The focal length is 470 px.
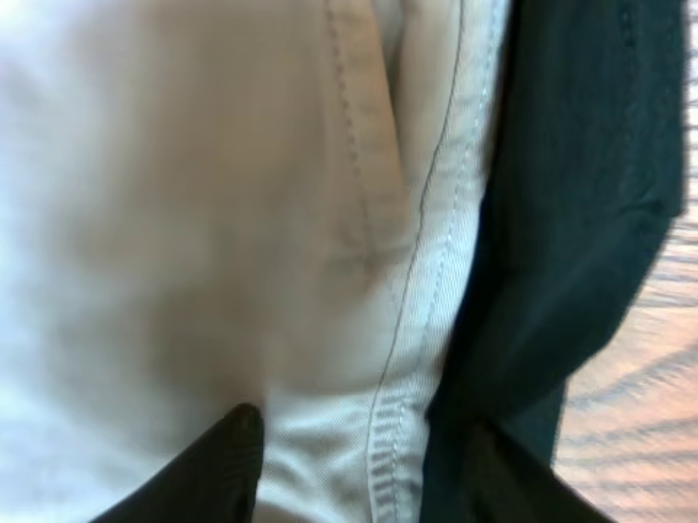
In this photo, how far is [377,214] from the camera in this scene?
90 mm

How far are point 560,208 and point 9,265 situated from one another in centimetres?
11.4

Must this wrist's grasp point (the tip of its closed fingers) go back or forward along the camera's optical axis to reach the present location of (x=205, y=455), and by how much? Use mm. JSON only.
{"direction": "back", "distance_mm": 24}

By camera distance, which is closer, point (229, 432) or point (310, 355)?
point (229, 432)

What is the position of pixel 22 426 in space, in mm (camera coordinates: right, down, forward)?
(-74, 38, 109)

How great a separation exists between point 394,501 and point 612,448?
0.05 meters

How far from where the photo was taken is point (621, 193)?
3.65 inches

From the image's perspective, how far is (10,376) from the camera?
0.11 metres

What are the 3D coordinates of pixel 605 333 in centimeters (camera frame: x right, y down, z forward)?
(5.7, 1.6, 10.2)

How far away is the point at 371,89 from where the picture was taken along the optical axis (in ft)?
0.28

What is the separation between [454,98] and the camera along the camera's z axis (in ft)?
0.28

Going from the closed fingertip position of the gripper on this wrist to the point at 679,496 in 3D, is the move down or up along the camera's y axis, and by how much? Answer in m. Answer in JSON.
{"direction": "down", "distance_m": 0.024}

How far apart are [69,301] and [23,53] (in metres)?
0.05

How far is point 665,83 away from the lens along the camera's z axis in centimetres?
8.8

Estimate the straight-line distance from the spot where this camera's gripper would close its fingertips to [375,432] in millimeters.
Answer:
12

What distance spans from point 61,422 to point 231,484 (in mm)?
56

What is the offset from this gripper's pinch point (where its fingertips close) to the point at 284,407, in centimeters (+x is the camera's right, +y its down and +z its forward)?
(-1.7, -0.2, 1.0)

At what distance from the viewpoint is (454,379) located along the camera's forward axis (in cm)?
10.4

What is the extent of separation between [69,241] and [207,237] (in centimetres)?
2.9

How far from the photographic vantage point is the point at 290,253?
0.316ft

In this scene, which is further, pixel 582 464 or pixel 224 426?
pixel 582 464

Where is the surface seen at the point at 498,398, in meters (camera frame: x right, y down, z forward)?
(0.033, 0.030, 0.103)

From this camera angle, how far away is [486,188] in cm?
9.3

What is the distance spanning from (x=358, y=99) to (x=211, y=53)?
3.0 centimetres
